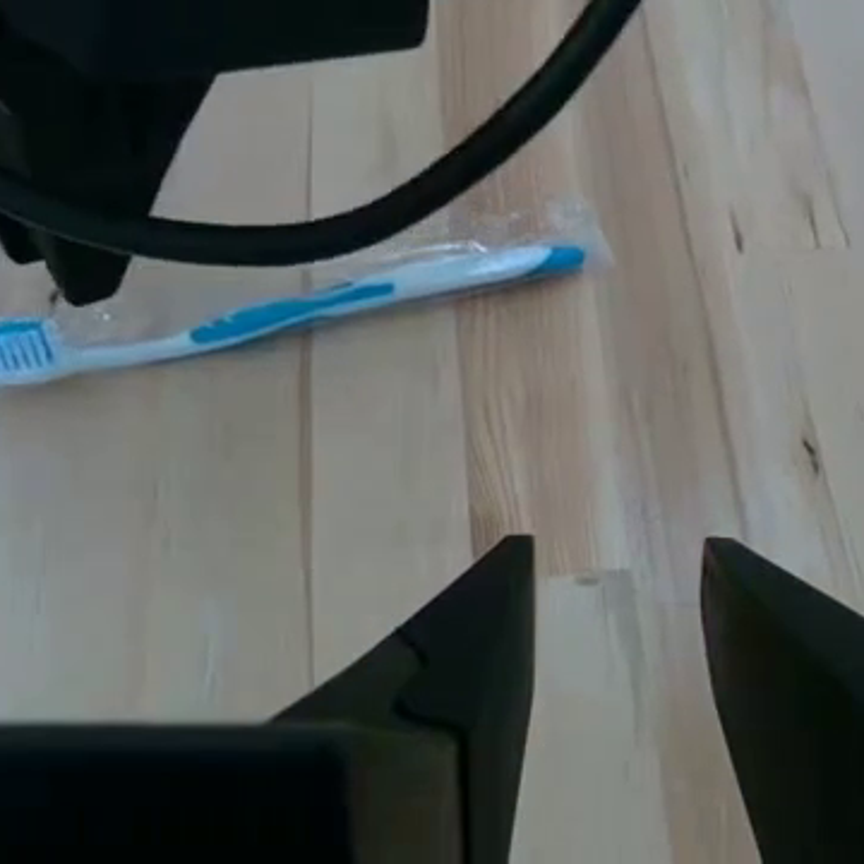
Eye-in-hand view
**need to line the fingers up with the blue handle at <296, 310>, which way, left or right?**
left

**Where's the toothbrush at <3, 351> relative to you, gripper frame, all three ways, in cm? A rough figure will do.**
left 16 cm, up 0 cm and forward 11 cm

**Robot, how far forward along the gripper's pointing direction is the blue handle at <296, 310> from your fingertips, in cm? A rough figure will do.**
13 cm

